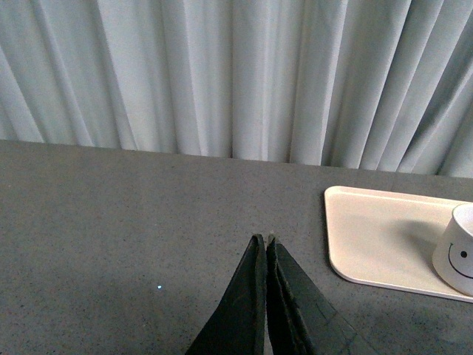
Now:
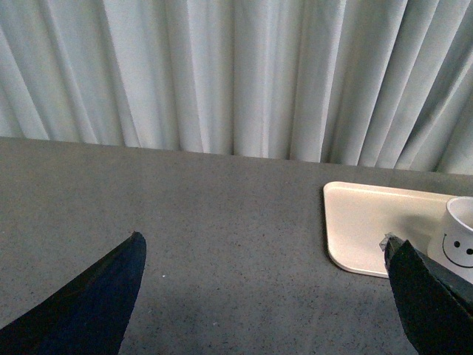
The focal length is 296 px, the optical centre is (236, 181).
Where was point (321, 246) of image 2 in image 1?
[323, 254]
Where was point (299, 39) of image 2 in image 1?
[299, 40]
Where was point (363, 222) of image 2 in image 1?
[365, 228]
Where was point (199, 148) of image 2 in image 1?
[197, 150]
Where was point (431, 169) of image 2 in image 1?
[434, 172]
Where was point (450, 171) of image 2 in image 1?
[454, 174]
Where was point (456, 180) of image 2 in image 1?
[460, 184]
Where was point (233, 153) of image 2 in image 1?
[231, 156]
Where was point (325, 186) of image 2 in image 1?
[326, 190]
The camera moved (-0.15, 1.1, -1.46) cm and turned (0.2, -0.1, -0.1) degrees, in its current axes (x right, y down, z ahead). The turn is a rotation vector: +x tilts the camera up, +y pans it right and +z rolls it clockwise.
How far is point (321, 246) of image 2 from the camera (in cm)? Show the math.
Match in image 1: (323, 254)
Lens distortion: small
Corrected for the turn = (323, 254) rotated by (-0.2, 0.1, 0.1) degrees = (324, 255)
Shift in y = 255 − 246 = 9 px, too small to triangulate
Depth ≈ 44.1 cm
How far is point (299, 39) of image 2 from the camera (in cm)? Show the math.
Match in image 1: (299, 40)
Lens distortion: small
Corrected for the turn = (299, 40) rotated by (-0.2, 0.1, 0.1) degrees = (300, 41)
Shift in y = 41 − 39 = 2 px, too small to triangulate
Depth ≈ 56.7 cm
